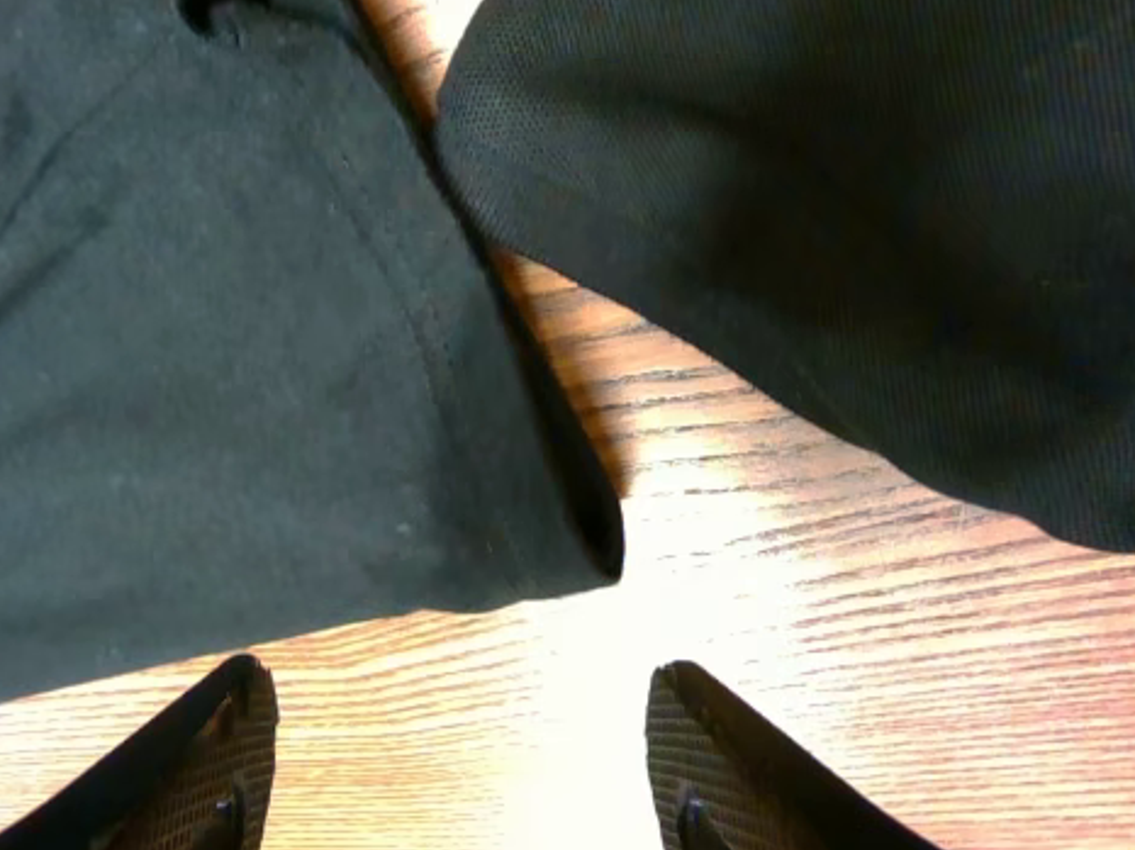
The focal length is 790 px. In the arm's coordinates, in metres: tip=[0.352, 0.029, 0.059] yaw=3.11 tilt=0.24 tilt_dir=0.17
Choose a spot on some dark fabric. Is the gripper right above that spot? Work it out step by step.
Dark fabric: at (890, 174)
Spot straight below the gripper: (532, 467)
Error right in the picture ~ 0.049 m
Error up in the picture ~ 0.053 m
Picture right, in the arm's axes = (cos(yaw), sin(yaw)) = (cos(3.11), sin(3.11)) = (-1.000, 0.032)
Picture up, in the arm's axes = (-sin(yaw), cos(yaw)) = (-0.032, -1.000)
Move = error right * picture right + error up * picture up = 0.049 * (-1.000, 0.032) + 0.053 * (-0.032, -1.000) = (-0.051, -0.051) m
Goal = tip + move = (0.352, 0.029) + (-0.051, -0.051) = (0.301, -0.022) m
Distance to move = sqrt((-0.051)**2 + (-0.051)**2) = 0.072 m
Lined up (within 0.02 m)? 0.072 >= 0.02, so no
